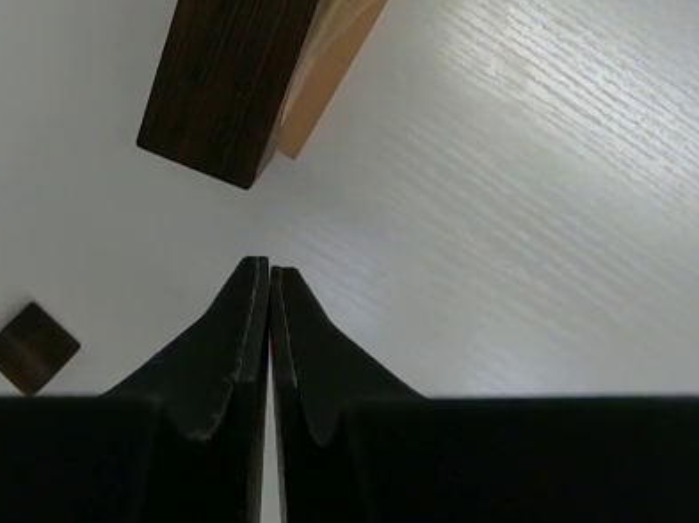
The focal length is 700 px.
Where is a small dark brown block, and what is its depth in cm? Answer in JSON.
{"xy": [32, 347], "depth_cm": 30.1}
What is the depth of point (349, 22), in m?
0.204
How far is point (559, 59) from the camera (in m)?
0.240
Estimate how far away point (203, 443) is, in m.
0.043
